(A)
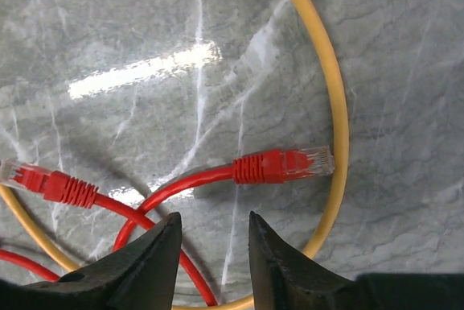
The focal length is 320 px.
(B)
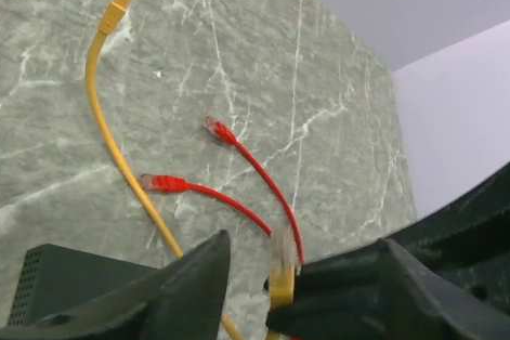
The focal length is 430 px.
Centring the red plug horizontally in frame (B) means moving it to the right.
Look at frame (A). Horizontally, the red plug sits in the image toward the left.
